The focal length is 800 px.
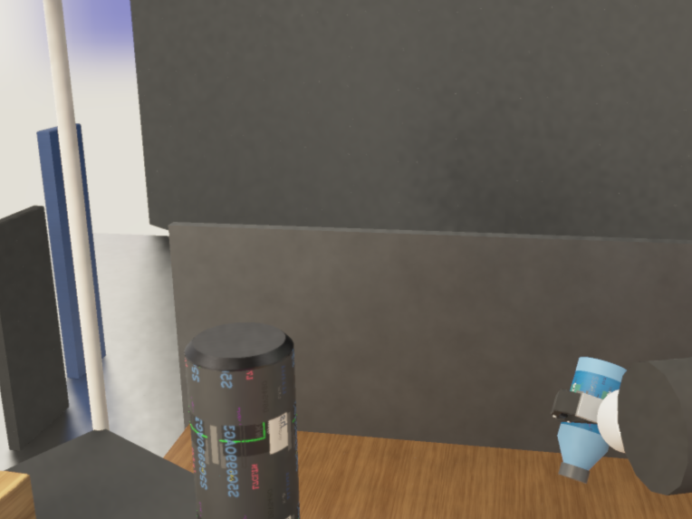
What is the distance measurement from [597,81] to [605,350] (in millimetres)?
1918

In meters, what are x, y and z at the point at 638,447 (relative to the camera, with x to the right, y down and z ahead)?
(0.215, 0.139, 0.591)

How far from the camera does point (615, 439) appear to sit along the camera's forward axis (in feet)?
2.32

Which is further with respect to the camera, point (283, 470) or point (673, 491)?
point (673, 491)

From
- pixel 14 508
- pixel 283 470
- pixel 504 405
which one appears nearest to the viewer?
pixel 283 470

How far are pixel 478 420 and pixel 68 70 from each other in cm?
83.5

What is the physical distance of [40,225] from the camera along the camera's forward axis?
259.1 cm

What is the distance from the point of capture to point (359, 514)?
3.348 ft

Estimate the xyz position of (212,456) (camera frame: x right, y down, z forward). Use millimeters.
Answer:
(-64, 94, 382)

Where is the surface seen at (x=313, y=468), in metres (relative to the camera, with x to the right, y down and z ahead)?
(-0.045, 0.294, 1.126)

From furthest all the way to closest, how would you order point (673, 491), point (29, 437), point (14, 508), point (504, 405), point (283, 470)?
1. point (29, 437)
2. point (504, 405)
3. point (673, 491)
4. point (14, 508)
5. point (283, 470)

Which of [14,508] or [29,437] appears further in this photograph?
[29,437]

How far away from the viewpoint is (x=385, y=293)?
1.14m

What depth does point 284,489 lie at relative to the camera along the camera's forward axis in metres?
0.40

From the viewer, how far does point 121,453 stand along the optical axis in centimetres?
54.7

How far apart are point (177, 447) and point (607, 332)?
63.8 centimetres

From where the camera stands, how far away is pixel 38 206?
2586 mm

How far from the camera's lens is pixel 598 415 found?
0.74m

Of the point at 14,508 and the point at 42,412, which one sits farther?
the point at 42,412

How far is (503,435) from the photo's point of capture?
1.17 m

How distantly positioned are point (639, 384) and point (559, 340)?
532mm

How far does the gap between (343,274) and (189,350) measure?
76.4 centimetres

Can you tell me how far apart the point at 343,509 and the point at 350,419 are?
0.19 meters
